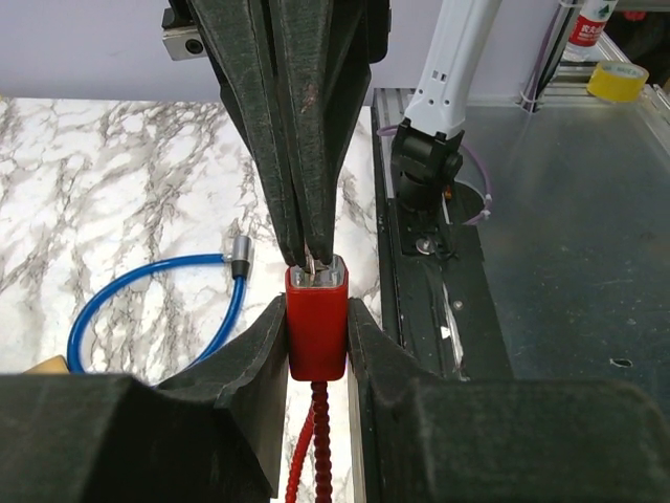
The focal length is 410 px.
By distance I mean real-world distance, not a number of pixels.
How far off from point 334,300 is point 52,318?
0.527 m

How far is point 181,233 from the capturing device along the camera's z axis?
590mm

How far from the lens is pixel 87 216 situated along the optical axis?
0.605 metres

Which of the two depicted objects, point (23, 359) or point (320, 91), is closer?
point (320, 91)

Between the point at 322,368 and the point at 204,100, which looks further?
the point at 204,100

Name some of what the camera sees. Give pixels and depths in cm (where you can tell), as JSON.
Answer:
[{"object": "red lock block", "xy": [317, 335], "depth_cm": 12.0}, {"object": "red ribbed cord", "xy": [317, 430]}, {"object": "key", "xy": [311, 255], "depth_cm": 11.0}]

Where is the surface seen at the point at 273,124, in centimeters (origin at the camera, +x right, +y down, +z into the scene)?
(-1.5, -3.1, 9.5)

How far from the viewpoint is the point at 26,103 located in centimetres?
77.5

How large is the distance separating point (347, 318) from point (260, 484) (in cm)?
5.1

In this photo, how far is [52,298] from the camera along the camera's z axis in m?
0.520

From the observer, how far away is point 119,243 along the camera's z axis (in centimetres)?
57.5

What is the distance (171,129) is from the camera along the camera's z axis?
2.406 feet

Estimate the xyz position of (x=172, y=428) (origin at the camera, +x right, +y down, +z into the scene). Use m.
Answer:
(-0.018, 0.019, 0.045)

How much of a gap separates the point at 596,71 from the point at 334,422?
0.844 metres

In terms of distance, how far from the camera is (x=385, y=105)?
0.780 meters

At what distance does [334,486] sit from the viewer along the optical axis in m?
0.400

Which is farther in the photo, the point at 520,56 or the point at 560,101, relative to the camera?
the point at 560,101

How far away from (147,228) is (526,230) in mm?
557
